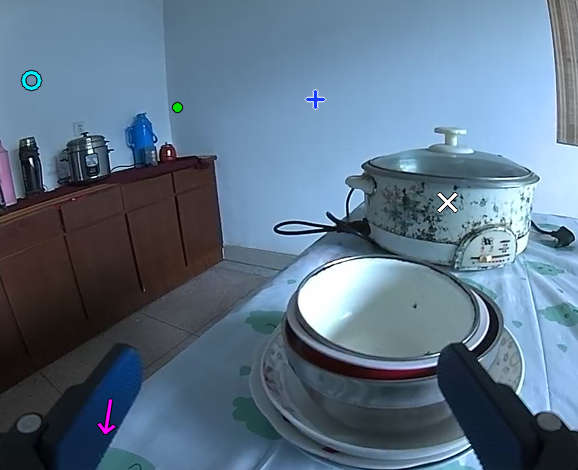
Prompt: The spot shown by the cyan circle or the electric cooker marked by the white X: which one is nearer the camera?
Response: The electric cooker marked by the white X

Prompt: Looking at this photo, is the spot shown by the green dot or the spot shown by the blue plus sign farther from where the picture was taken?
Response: The spot shown by the green dot

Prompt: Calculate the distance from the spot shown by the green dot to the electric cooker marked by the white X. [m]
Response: 2.53 metres

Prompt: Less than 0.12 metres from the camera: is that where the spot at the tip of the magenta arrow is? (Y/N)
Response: Y

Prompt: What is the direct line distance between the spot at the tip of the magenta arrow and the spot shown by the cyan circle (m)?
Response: 2.25 metres

